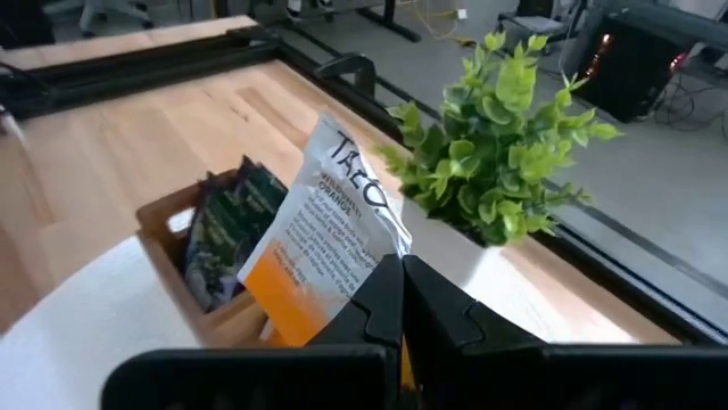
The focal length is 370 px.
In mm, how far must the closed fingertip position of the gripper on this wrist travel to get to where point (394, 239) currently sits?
10

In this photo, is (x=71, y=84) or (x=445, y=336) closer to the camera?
(x=445, y=336)

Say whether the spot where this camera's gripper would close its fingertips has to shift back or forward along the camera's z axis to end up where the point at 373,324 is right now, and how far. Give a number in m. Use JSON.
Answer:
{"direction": "back", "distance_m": 0.044}

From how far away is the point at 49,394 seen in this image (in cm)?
20.5

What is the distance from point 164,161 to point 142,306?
6.40 inches

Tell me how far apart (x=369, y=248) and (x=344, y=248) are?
0.010 m

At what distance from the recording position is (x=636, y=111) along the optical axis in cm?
230.5

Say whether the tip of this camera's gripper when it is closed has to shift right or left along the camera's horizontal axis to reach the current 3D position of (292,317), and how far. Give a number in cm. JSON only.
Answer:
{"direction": "left", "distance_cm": 4.0}

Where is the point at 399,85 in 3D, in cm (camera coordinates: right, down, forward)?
(17.6, -78.5, 241.8)

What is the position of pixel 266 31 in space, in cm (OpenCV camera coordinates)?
(-15.9, -26.1, 54.9)

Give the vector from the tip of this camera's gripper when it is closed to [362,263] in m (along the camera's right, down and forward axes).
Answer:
(-0.014, 0.000, 0.009)

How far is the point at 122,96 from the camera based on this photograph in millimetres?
427

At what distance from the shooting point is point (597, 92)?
8.059ft

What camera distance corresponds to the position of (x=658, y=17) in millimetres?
2133

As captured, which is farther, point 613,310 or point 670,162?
point 670,162

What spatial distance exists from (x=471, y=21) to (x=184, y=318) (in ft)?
12.414

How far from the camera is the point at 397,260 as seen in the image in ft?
0.329

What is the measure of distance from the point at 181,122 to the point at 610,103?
2.738m

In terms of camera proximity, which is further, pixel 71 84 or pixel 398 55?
pixel 398 55

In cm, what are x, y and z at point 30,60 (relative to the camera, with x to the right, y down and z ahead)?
(-42.0, -17.7, 44.7)

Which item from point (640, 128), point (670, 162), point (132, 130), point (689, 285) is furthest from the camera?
point (640, 128)

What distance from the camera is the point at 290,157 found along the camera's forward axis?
37.7 centimetres

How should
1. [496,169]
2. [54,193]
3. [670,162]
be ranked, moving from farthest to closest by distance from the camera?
[670,162], [54,193], [496,169]

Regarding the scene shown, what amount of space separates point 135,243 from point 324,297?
0.229m

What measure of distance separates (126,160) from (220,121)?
10.2cm

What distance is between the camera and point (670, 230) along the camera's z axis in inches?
64.39

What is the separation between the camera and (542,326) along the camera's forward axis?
26.3cm
